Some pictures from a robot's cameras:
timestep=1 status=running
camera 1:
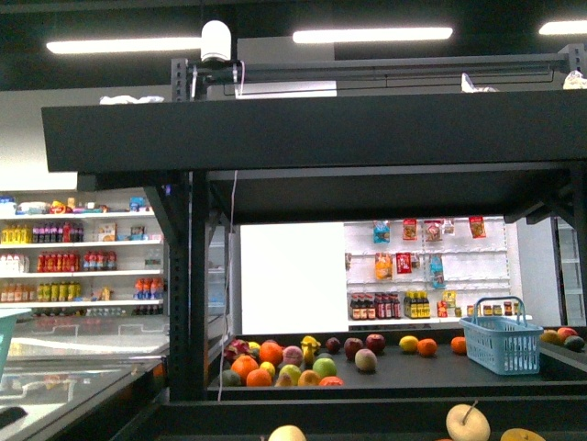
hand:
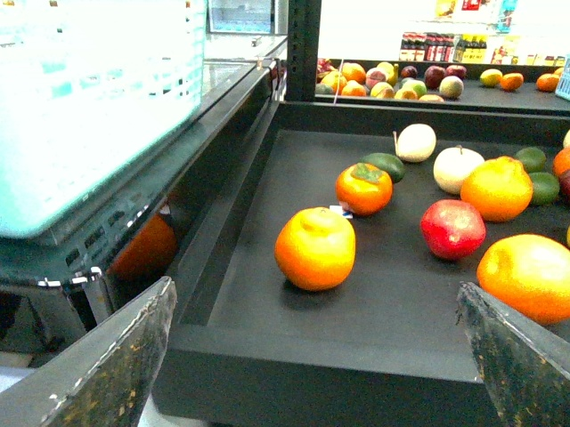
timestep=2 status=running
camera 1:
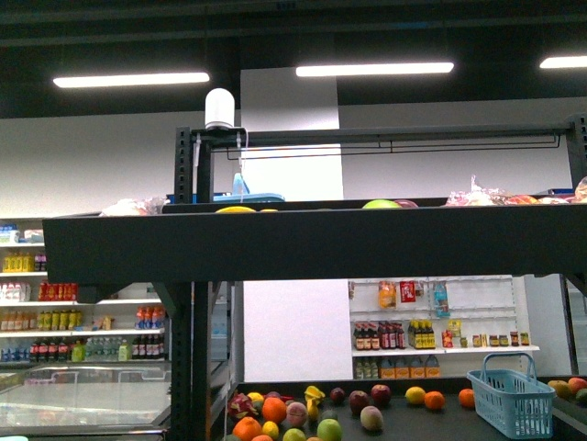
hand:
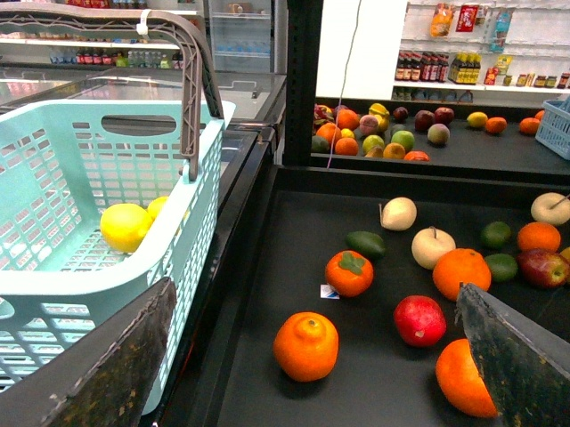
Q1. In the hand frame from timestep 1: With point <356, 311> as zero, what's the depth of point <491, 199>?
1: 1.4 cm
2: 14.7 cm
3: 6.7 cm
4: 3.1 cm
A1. 2

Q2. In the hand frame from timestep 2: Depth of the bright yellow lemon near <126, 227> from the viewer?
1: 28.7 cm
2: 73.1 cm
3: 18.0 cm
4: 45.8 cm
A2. 4

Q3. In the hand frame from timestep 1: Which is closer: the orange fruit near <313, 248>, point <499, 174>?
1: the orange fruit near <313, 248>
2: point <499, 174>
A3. 1

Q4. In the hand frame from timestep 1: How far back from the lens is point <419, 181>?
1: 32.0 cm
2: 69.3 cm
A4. 2

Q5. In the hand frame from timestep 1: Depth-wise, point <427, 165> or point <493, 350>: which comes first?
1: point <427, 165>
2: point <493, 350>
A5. 2

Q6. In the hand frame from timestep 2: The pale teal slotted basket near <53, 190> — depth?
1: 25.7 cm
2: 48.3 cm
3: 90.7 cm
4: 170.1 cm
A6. 2

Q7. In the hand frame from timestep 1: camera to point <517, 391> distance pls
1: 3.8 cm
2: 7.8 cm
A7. 2

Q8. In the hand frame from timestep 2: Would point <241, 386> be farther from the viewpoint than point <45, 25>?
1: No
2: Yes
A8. 2

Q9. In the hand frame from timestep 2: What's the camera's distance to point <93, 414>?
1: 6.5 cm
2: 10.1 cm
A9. 1

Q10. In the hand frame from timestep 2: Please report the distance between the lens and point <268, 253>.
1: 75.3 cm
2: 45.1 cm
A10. 1

